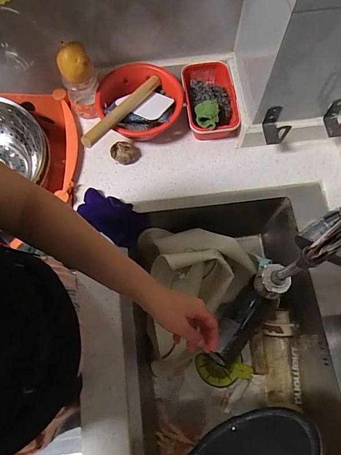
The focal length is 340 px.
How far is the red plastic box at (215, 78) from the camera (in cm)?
74.7
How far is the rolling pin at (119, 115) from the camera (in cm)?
69.2
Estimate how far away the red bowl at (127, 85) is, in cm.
73.9
